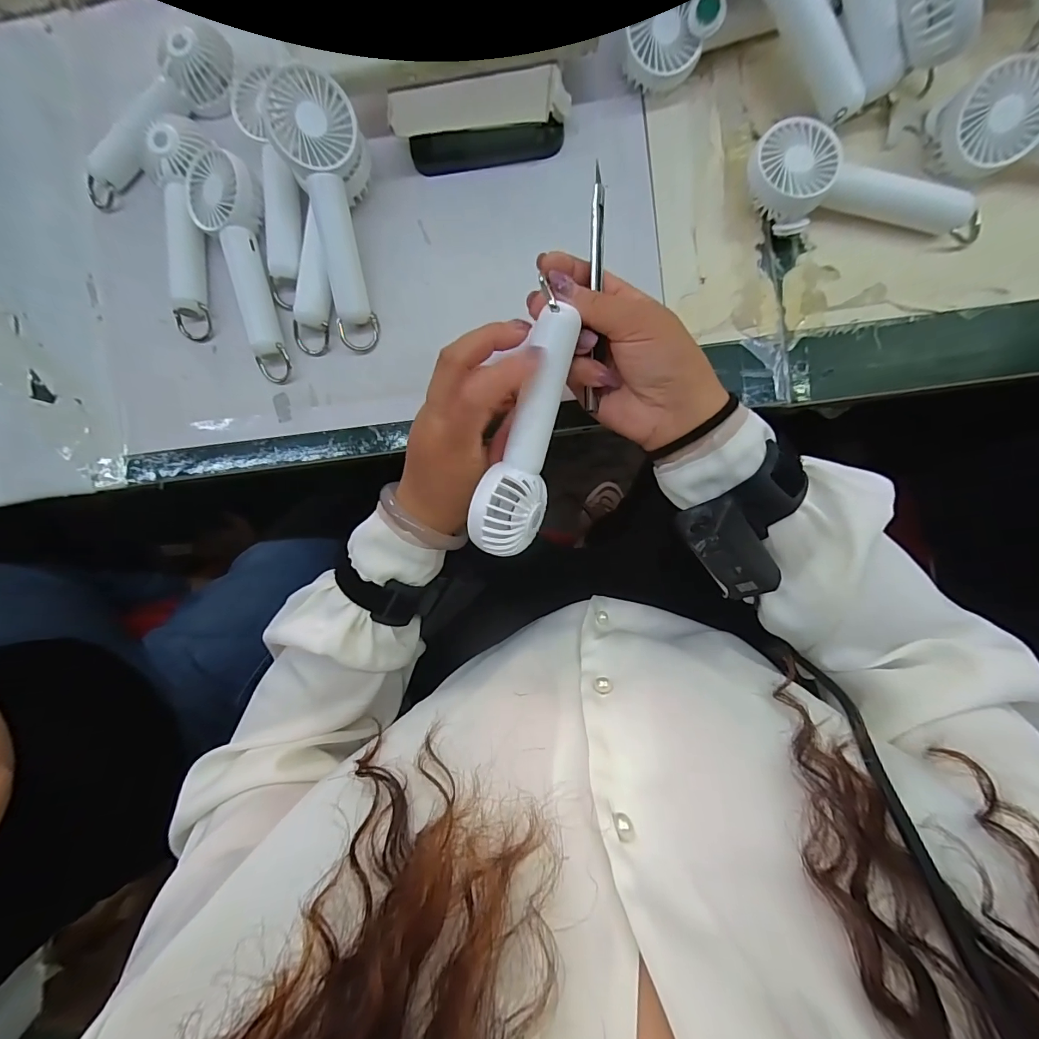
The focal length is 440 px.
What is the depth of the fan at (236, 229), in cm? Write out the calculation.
Edges: (193, 162), (290, 377)
Physical size ≈ 18.3 cm
Size in the image = √((290 - 193)² + (377 - 162)²) = 236 px
Depth = focal length × physical size / size in the image = 440 × 18.3 / 236 = 34.1 cm
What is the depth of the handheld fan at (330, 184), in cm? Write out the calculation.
Edges: (307, 65), (350, 350)
Physical size ≈ 21.0 cm
Size in the image = √((350 - 307)² + (350 - 65)²) = 288 px
Depth = focal length × physical size / size in the image = 440 × 21.0 / 288 = 32.1 cm
